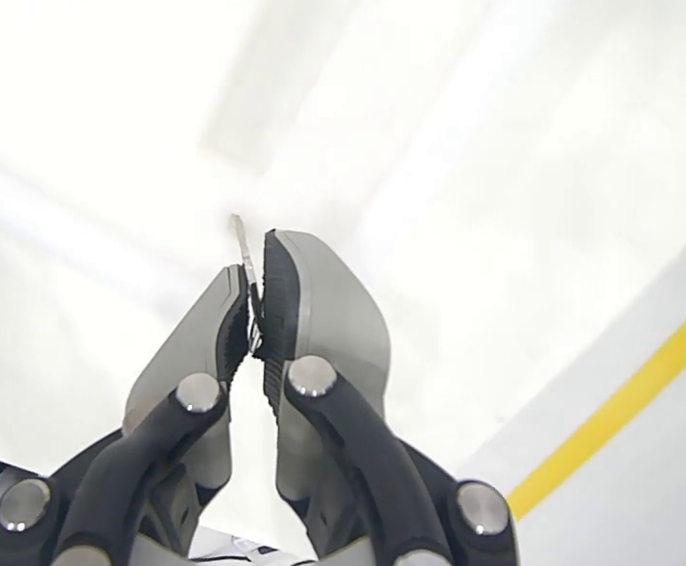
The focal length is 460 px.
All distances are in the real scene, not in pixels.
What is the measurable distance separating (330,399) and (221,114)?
0.15 metres

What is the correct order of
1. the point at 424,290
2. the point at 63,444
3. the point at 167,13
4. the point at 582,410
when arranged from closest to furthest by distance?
the point at 167,13 < the point at 424,290 < the point at 63,444 < the point at 582,410

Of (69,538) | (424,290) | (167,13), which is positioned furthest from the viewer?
(424,290)

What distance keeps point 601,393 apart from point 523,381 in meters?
1.13

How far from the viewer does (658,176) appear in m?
0.24

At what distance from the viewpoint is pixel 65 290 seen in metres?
0.24

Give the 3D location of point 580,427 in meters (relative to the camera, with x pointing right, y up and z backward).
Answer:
(0.601, -0.371, -1.267)

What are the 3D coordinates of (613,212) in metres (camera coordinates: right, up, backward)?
(0.133, 0.035, -0.245)

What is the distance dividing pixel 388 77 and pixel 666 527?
1.73 meters

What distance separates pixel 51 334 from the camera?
0.852 ft

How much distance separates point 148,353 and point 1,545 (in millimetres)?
225

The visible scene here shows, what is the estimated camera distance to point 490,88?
0.21 m

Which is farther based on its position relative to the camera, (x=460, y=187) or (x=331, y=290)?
(x=460, y=187)

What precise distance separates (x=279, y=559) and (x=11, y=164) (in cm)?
137.4

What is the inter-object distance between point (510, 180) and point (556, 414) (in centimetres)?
121.8

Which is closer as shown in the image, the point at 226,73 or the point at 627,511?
the point at 226,73

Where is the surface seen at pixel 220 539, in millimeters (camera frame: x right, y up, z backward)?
(-357, -738, -1286)

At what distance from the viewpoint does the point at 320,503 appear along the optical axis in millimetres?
88

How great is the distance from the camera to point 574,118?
217 mm

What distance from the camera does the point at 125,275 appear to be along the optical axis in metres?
0.24

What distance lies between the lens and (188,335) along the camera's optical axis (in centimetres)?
10.0

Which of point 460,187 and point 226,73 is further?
point 460,187

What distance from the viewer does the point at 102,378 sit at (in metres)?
0.28
